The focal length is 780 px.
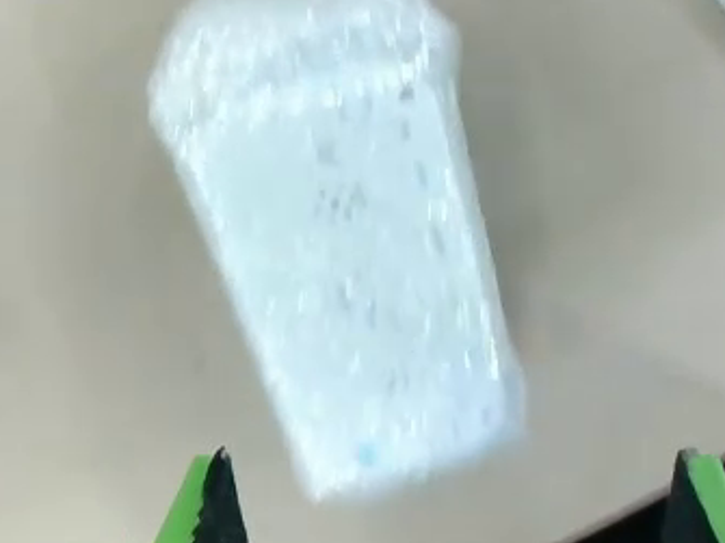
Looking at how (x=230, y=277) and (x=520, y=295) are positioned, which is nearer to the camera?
(x=230, y=277)

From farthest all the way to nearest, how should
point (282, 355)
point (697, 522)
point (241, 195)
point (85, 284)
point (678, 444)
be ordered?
point (678, 444) → point (85, 284) → point (282, 355) → point (241, 195) → point (697, 522)

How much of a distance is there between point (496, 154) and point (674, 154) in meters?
0.071

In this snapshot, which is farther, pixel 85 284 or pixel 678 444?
pixel 678 444

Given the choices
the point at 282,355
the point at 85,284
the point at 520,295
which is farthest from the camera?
the point at 520,295

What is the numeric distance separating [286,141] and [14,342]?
5.87 inches

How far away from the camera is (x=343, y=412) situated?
0.810 feet

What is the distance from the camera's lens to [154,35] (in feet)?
0.789

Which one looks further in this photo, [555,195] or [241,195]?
[555,195]

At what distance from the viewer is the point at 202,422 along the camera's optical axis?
1.003ft

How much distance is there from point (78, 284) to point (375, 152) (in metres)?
0.130

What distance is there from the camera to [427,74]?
8.06 inches

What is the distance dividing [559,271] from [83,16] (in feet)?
0.638

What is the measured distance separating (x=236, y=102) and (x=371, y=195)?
45 mm

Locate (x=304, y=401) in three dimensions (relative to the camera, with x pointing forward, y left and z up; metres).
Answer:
(0.244, 0.019, -0.041)

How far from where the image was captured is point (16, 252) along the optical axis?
26.6 centimetres

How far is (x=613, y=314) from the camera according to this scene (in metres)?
0.305

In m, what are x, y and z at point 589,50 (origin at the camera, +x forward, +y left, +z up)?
(0.258, -0.079, 0.077)

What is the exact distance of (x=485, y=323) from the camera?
0.239 metres

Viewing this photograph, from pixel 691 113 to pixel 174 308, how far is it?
20.5 cm

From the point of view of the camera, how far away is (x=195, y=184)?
212 millimetres

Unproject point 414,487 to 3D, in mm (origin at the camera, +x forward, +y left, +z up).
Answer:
(331, -22, -94)

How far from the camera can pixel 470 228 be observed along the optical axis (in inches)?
8.89
